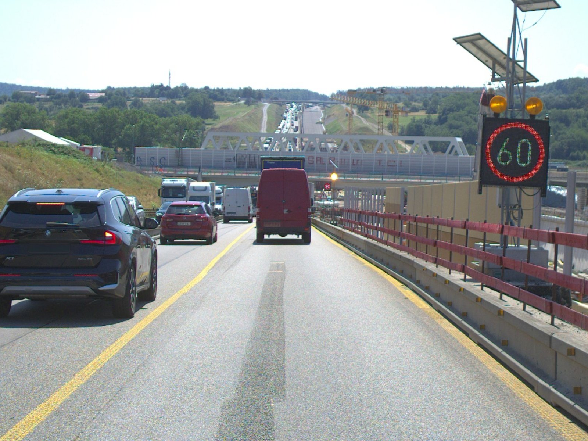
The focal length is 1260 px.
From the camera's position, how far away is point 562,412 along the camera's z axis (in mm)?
9131

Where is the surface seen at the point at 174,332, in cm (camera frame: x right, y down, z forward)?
(-134, 124, 1404)

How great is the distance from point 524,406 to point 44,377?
3959mm

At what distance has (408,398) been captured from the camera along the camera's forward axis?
9.70 metres

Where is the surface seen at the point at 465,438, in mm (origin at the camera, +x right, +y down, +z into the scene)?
(1108, 1404, 8156)

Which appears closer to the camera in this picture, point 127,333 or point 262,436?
point 262,436

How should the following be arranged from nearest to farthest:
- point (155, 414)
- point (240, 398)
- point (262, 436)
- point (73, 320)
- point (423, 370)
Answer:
point (262, 436) → point (155, 414) → point (240, 398) → point (423, 370) → point (73, 320)

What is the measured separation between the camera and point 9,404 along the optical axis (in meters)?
9.13

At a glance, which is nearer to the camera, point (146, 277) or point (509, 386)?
point (509, 386)

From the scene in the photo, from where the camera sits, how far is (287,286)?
21.7 m

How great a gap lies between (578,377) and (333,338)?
16.0ft

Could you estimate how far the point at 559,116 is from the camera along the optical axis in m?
25.3

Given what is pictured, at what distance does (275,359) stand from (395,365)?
115 centimetres

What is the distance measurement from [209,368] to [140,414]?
2.51m

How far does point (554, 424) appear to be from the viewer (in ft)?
28.5

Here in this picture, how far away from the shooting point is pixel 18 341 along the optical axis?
1321cm

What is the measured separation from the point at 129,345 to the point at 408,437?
5.25 metres

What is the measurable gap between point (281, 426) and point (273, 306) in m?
9.36

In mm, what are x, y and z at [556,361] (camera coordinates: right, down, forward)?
(2075, 1106, 9970)

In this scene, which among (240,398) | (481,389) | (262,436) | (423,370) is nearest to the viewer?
(262,436)

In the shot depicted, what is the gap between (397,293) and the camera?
20168 millimetres

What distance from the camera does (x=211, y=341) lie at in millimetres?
13268

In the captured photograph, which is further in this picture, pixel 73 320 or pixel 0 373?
pixel 73 320
